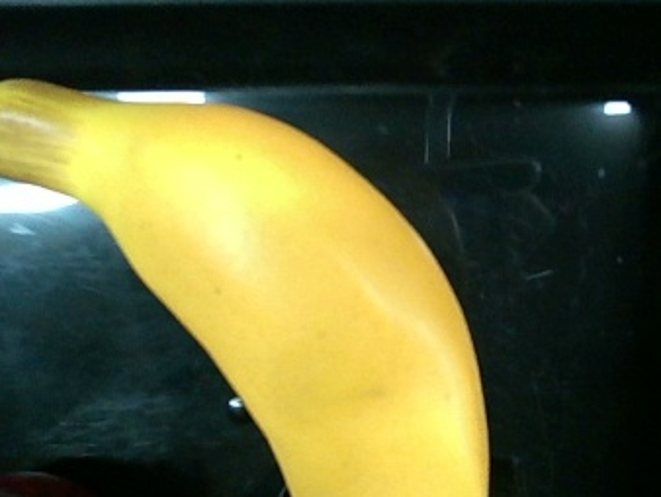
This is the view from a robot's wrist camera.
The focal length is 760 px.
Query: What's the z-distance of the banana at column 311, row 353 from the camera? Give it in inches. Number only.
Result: 4.8
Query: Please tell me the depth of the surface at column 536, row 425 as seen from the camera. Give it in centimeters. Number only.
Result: 24.9
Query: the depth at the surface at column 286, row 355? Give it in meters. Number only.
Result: 0.122
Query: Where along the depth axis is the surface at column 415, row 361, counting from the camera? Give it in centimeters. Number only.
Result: 12.1
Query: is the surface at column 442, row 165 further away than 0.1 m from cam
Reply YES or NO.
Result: YES
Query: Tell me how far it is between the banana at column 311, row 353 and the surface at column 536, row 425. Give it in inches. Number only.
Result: 6.0
